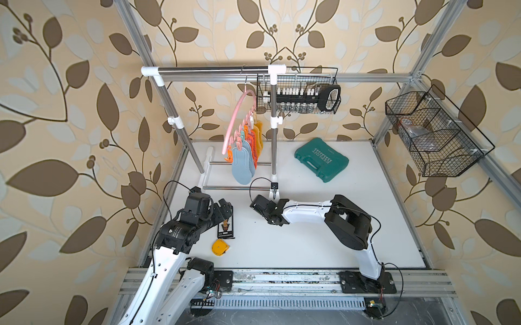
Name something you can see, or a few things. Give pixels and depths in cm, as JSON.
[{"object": "yellow tape measure", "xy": [219, 247], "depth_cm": 82.4}]
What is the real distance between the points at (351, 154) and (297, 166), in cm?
36.5
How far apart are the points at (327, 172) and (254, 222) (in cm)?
44.4
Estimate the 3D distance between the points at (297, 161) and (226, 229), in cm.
52.4
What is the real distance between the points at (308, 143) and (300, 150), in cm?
7.9
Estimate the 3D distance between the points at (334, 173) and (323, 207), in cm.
50.7
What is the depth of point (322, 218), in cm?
53.6
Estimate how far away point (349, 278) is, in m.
0.755
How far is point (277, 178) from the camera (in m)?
1.030
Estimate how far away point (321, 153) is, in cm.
109.5
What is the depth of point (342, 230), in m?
0.499
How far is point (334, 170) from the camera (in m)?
1.038
